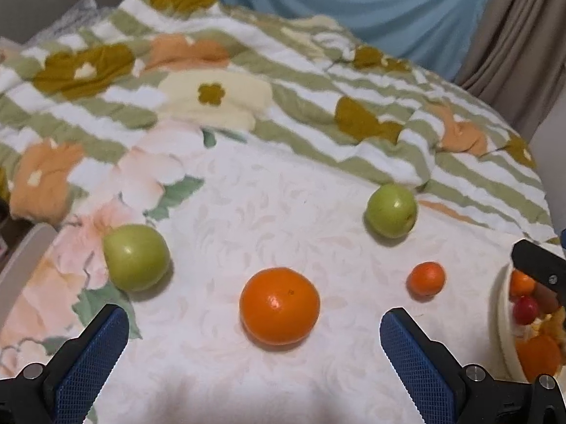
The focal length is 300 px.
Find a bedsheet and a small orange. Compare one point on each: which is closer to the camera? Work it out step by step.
Bedsheet: pixel (42, 127), depth ≈ 60.6 cm
Small orange: pixel (278, 303), depth ≈ 19.8 cm
Compare the depths: 19.8 < 60.6
Answer: small orange
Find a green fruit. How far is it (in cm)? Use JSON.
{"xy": [137, 255], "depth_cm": 21.0}
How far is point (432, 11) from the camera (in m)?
0.932
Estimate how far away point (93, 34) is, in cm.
74.8
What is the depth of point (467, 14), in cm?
85.1
